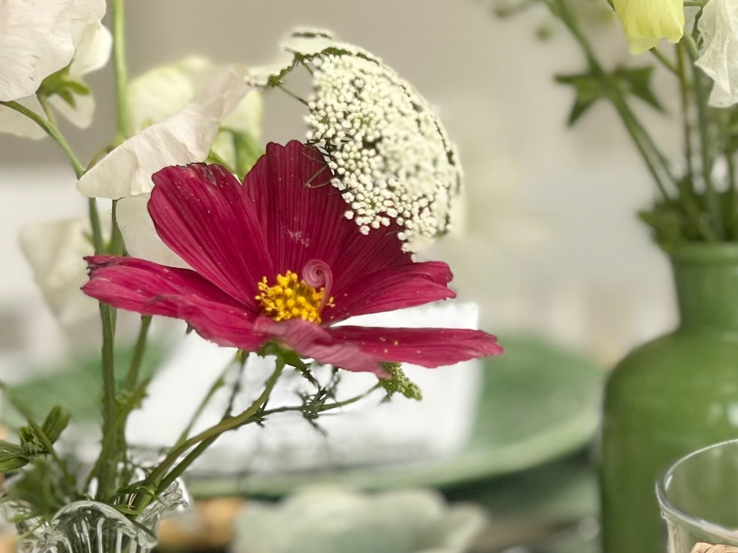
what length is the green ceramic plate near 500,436 around 7.8 inches
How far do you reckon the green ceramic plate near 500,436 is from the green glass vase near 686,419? Approximately 8.1 inches.
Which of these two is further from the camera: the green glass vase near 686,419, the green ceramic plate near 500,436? The green ceramic plate lies farther out.
